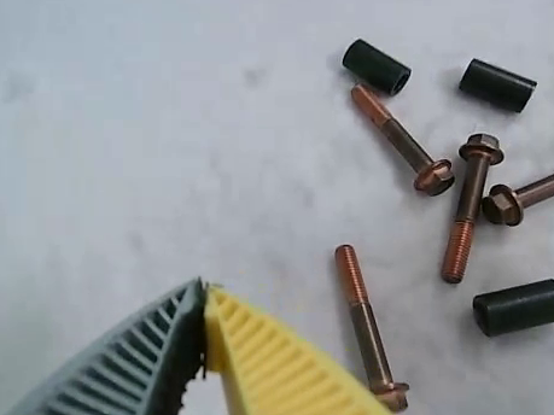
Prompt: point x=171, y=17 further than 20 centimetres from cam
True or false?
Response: True

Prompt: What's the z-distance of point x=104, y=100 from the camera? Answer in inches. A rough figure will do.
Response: 12

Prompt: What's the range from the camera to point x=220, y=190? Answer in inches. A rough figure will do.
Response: 11

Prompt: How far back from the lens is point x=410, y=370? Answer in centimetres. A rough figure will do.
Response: 24

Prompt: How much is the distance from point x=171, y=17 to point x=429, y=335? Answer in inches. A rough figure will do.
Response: 9

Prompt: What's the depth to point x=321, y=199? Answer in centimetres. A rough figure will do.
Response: 27

